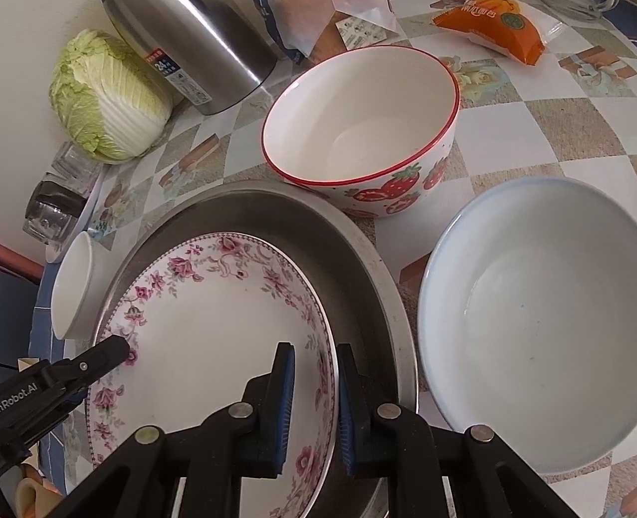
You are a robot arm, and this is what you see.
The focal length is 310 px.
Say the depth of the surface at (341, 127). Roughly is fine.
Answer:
21 centimetres or so.
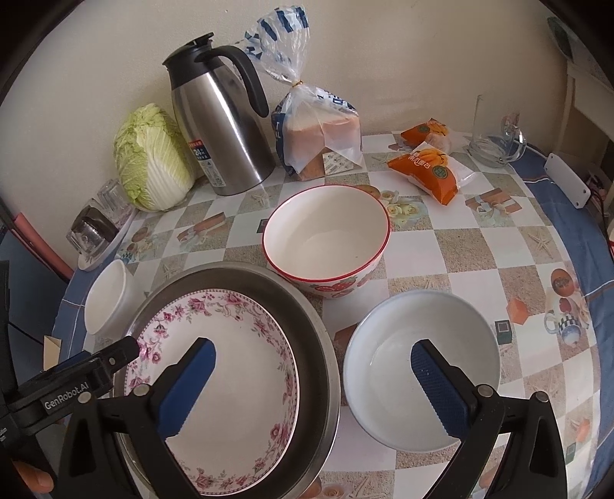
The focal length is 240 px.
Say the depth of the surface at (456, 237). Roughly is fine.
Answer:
23 centimetres or so.
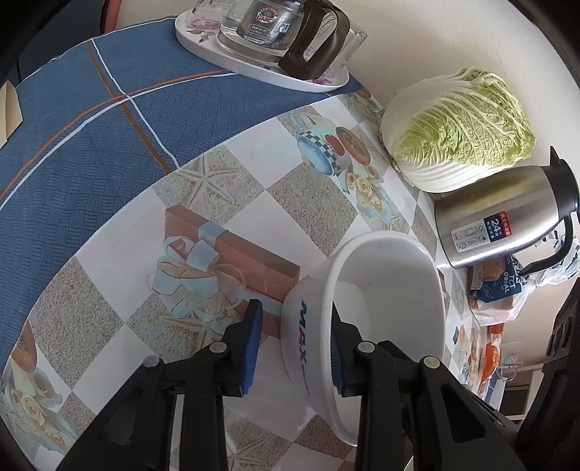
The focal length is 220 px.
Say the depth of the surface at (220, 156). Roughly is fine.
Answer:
14 centimetres or so.
